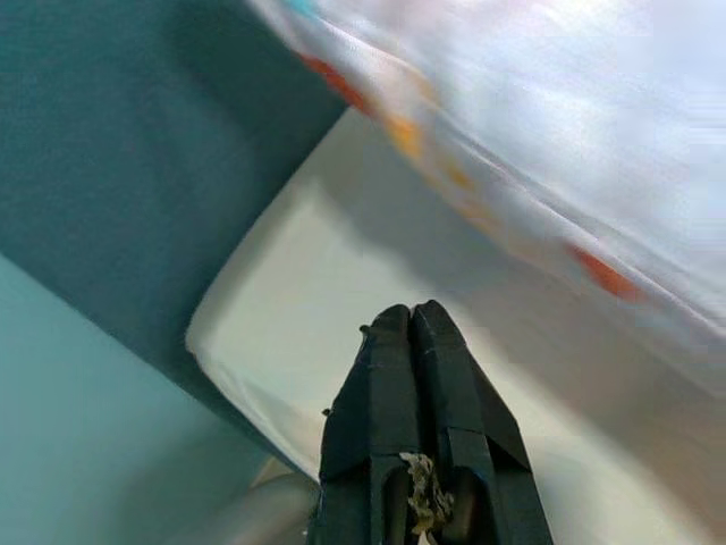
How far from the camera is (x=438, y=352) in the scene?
0.08m

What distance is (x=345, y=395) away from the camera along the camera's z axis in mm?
76

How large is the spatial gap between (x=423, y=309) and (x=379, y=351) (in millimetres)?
20

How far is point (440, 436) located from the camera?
68mm

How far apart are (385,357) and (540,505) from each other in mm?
32

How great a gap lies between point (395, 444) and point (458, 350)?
1.00 inches

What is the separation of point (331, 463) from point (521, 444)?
0.03 m

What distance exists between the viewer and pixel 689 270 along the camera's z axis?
117 millimetres

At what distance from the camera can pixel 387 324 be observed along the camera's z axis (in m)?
0.09

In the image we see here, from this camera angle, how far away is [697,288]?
4.51 inches

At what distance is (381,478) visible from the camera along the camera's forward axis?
0.06 m

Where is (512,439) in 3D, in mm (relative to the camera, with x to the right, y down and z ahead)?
(24, 27, 73)

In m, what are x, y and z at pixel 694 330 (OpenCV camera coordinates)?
(0.085, 0.016, 0.117)

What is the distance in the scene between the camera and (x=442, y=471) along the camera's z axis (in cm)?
6.5

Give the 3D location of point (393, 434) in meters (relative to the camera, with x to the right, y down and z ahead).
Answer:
(0.005, 0.024, 0.067)

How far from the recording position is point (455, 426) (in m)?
0.07
